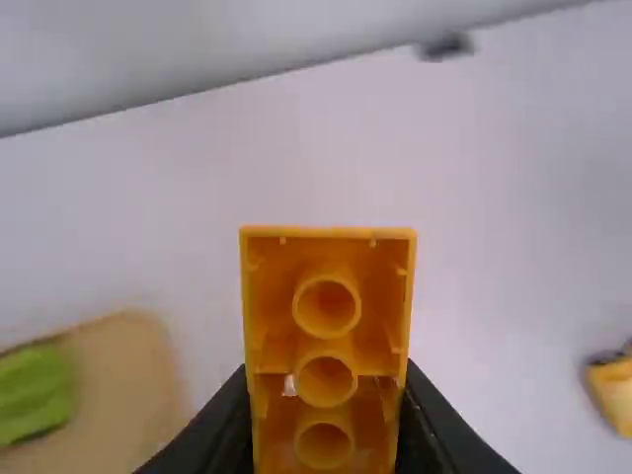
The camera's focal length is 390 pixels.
The range from the camera to the orange block at column 328, row 346 is 8 cm.
Along the camera's viewing axis, pixel column 154, row 208 is 35 cm out.
Pixel column 85, row 121 lies at roughly 37 cm from the camera.
